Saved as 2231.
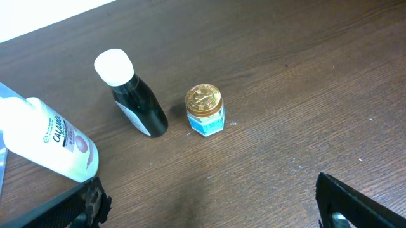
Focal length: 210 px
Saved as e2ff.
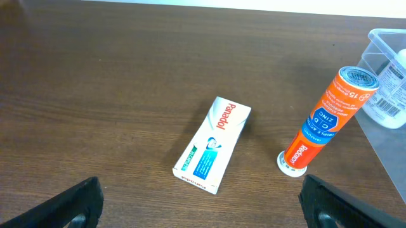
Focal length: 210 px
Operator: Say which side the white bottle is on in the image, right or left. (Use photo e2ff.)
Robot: right
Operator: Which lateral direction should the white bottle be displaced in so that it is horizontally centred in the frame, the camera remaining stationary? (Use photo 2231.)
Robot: right
